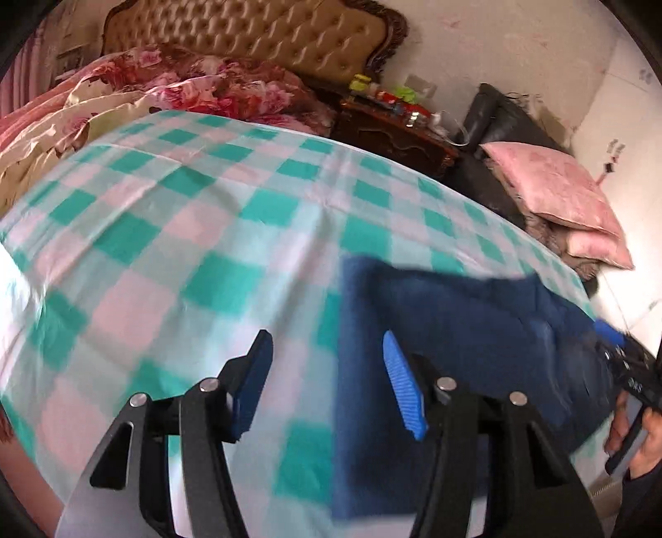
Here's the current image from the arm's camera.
Which one is farther, camera-wise: the surface at (265, 430) or the surface at (459, 103)? the surface at (459, 103)
When you look at this photo, can you tell me which of the two, the surface at (316, 166) or the surface at (436, 127), is positioned farther away from the camera that took it? the surface at (436, 127)
Who's closer to the camera, the surface at (288, 272) or the surface at (515, 286)? the surface at (288, 272)
Estimate the true distance between the surface at (459, 103) and the surface at (265, 430). In centimetres, please. No need to be exact. 161cm
What's the depth to the surface at (281, 150)? In centimetres, please. No need to be exact. 38cm
What's the distance between the surface at (515, 286) and the surface at (436, 127)? In centimetres, please. No need to be exact. 107cm
